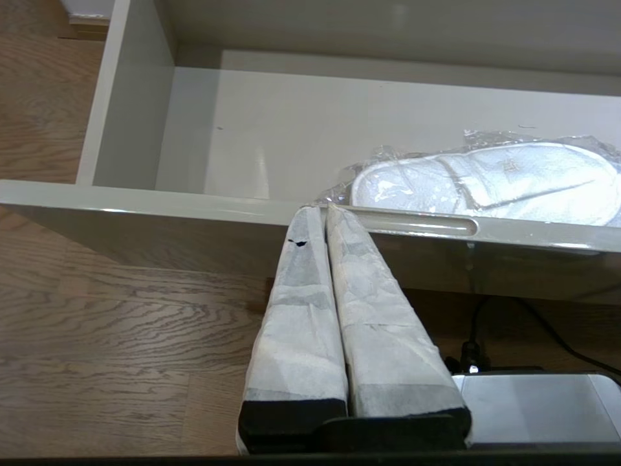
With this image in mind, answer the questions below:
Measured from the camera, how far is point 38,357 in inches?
31.87

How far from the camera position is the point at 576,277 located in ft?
1.18

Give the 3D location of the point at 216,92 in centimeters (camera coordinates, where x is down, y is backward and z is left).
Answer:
(-18.3, -54.5, 12.2)

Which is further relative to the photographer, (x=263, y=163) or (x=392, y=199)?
(x=263, y=163)

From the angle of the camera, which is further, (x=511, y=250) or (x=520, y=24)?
(x=520, y=24)

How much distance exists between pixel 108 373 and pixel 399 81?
740 mm

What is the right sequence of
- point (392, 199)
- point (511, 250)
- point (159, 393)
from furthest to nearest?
point (159, 393) → point (392, 199) → point (511, 250)

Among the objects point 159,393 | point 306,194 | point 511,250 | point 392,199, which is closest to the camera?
point 511,250

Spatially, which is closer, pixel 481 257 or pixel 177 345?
pixel 481 257

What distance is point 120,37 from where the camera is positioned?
0.38m

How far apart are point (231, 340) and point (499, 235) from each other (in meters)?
0.66

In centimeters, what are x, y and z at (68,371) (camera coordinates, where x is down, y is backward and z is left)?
(27.3, -80.5, 47.8)

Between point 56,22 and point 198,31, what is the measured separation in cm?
75.3

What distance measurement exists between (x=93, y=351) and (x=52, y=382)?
9.7cm

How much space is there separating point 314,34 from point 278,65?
0.203 ft

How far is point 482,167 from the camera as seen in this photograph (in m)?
0.46

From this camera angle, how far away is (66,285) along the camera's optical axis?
848 millimetres

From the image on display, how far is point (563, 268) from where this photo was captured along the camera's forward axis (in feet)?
1.09

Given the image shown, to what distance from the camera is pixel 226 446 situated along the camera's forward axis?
2.537 ft

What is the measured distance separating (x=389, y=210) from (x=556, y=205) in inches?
9.56

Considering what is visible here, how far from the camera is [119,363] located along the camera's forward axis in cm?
81.3

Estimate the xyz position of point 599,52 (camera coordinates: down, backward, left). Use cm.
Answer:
(-21.9, -53.4, -34.9)

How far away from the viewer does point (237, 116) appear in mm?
536
